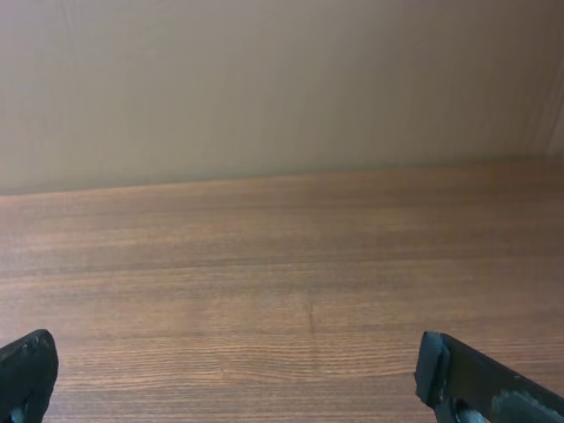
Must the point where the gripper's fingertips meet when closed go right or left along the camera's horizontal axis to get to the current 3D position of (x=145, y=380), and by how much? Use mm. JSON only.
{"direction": "left", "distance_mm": 96}

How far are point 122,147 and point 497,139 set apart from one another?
1.989 feet

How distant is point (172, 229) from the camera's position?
0.485 meters

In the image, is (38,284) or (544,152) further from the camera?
(544,152)

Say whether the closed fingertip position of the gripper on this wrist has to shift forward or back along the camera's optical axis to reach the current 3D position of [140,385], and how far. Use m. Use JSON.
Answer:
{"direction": "forward", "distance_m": 0.187}

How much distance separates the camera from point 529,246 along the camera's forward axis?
44.0 cm

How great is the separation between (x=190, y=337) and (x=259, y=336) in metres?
0.059

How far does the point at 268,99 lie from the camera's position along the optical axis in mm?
578

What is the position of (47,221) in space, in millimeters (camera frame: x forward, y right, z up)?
(507, -331, -14)

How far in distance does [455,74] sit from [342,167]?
0.212 m

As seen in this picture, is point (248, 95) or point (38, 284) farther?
point (248, 95)

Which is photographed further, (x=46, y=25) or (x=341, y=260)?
(x=46, y=25)

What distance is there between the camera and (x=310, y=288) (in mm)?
380

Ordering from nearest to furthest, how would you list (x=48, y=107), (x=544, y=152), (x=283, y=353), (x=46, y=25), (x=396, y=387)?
(x=396, y=387) → (x=283, y=353) → (x=46, y=25) → (x=48, y=107) → (x=544, y=152)

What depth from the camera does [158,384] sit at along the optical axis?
11.12 inches

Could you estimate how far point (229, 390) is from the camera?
0.918ft

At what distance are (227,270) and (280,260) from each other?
60mm

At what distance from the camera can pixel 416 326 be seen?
337 mm

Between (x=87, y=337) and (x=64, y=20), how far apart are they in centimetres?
42.9

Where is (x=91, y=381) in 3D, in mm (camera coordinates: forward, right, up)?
(283, -149, -133)

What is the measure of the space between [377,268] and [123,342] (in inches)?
10.16

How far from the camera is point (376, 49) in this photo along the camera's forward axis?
0.562 meters

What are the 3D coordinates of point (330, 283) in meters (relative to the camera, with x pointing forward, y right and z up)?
(0.387, 0.048, -0.072)

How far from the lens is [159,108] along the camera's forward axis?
0.564 m

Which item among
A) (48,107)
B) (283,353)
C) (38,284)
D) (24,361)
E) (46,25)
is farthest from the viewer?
(48,107)

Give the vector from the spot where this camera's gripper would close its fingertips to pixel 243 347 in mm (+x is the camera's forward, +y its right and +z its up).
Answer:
(221, -22, -78)

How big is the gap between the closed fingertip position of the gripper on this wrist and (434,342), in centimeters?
4.6
